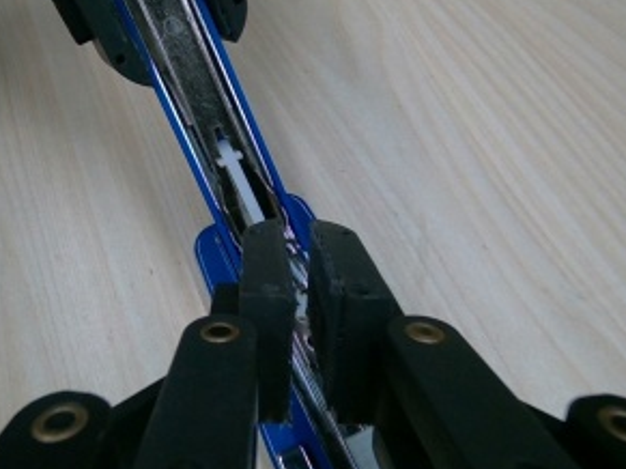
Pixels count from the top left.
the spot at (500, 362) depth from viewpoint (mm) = 180
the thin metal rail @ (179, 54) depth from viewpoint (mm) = 123
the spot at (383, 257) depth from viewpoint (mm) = 191
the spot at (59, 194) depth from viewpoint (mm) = 190
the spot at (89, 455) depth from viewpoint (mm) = 49
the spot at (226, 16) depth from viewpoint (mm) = 141
